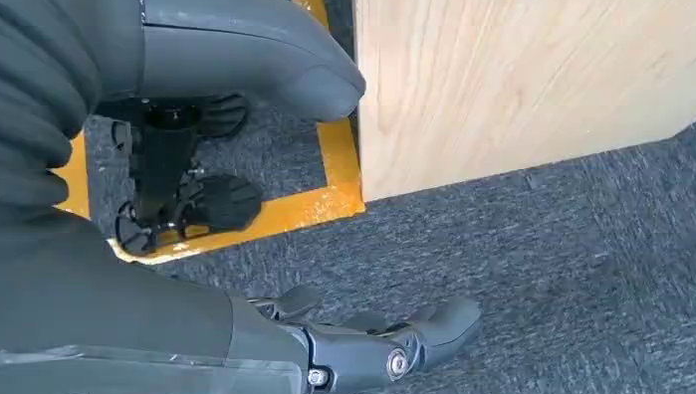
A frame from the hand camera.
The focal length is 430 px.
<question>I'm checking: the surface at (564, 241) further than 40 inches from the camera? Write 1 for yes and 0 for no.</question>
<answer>0</answer>
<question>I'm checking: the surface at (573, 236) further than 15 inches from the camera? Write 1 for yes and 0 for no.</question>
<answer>1</answer>
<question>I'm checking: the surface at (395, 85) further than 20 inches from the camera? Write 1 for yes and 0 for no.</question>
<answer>0</answer>
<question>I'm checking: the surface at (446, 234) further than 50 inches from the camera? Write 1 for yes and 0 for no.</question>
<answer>0</answer>
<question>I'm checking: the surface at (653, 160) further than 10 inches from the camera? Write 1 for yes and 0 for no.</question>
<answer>1</answer>
